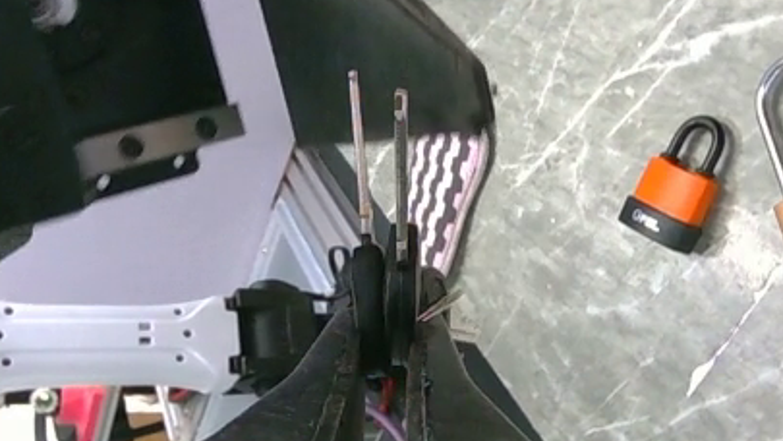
<question>Reading the image line by line, starting at the top like a page of text, which of the black shackle or the orange padlock comes earlier? Answer in JSON.</question>
<answer>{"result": "the black shackle"}</answer>
<question>A hand reaching in from which edge of the photo is less likely to knock the black shackle, right or left? Answer in JSON.</question>
<answer>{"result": "left"}</answer>
